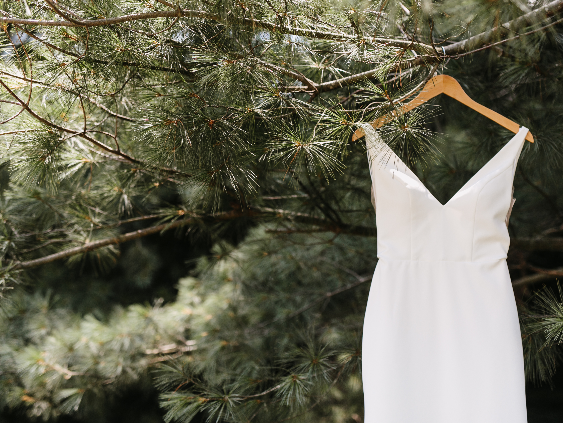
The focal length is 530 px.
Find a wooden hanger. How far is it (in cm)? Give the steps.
Location: (453, 92)
Endpoints: (358, 128), (530, 134)
Span in pixels = sqrt((530 - 358)^2 + (134 - 128)^2) = 172 px
True span ≈ 44.4 cm
Distance from the camera = focal length * true span / span in pixels = 530 * 44.4 / 172 = 136.8 cm
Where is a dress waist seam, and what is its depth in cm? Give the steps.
Location: (439, 261)
Endpoints: (377, 261), (504, 260)
Span in pixels = sqrt((504 - 377)^2 + (261 - 260)^2) = 127 px
True span ≈ 31.1 cm
Distance from the camera = focal length * true span / span in pixels = 530 * 31.1 / 127 = 129.8 cm
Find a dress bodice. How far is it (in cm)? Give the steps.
Location: (438, 220)
Endpoints: (375, 206), (509, 210)
Span in pixels = sqrt((509 - 375)^2 + (210 - 206)^2) = 134 px
True span ≈ 32.8 cm
Distance from the camera = focal length * true span / span in pixels = 530 * 32.8 / 134 = 129.7 cm
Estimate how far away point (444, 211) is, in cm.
131.4
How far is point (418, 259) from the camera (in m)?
1.306
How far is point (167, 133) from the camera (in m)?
1.247
